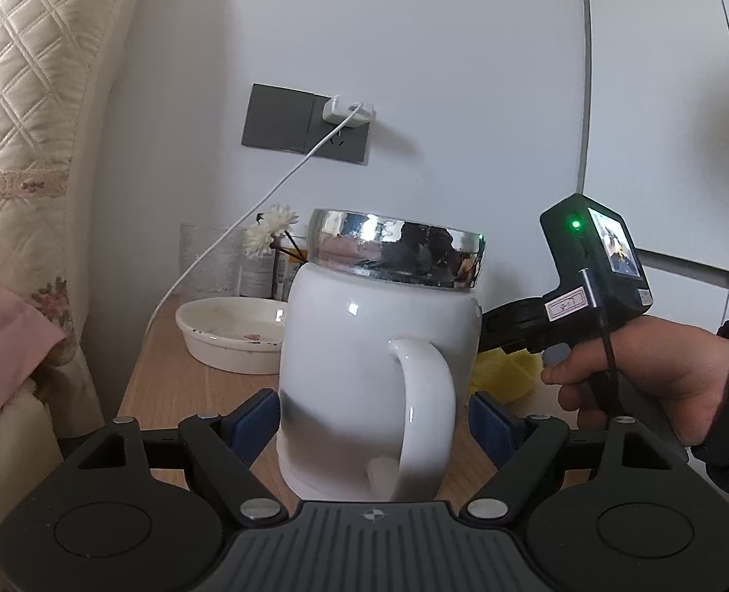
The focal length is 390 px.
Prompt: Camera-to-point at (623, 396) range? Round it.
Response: About 19cm

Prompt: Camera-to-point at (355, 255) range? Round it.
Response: About 15cm

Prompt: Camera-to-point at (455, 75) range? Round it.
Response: About 56cm

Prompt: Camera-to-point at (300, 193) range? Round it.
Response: About 51cm

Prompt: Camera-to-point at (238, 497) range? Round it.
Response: About 6cm

